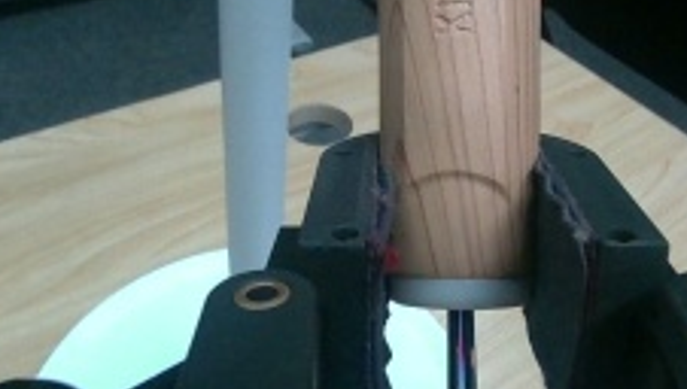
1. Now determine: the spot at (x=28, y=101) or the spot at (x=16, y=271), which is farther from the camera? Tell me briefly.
The spot at (x=28, y=101) is further away.
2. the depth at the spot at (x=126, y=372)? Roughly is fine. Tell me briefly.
Approximately 13 in.
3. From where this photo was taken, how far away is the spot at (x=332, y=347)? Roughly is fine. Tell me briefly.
It's 3 in away.
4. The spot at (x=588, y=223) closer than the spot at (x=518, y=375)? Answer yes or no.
Yes.
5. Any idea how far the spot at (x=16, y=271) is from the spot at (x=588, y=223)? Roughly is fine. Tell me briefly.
It's about 14 in.
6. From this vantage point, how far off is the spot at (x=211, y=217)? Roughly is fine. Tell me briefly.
I'd say 16 in.
